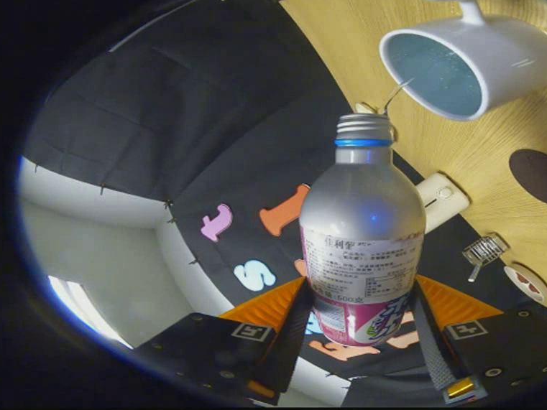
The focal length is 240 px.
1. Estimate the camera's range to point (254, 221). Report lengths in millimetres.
around 1057 mm
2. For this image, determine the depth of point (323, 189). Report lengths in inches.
around 4.0 in
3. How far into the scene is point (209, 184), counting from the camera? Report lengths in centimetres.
around 116.1 cm
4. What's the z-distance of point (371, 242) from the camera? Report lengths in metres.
around 0.088 m
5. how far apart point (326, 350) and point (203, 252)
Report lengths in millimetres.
around 858 mm
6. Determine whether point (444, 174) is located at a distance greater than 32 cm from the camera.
yes
